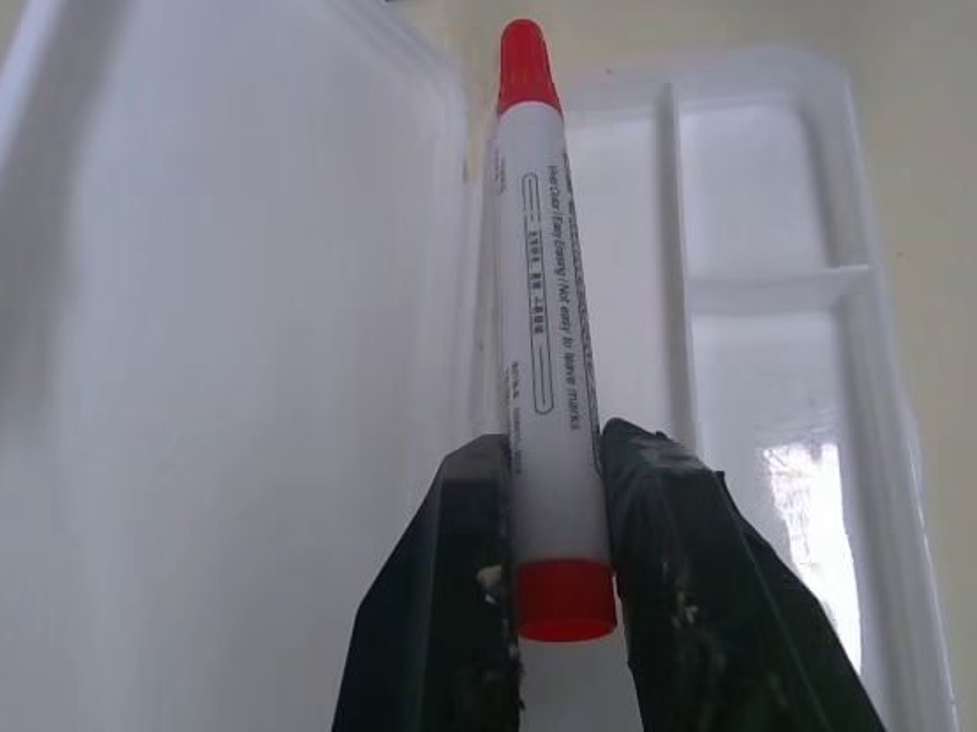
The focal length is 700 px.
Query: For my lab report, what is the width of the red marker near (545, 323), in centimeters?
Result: 1.3
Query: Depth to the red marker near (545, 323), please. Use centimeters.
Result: 10.4
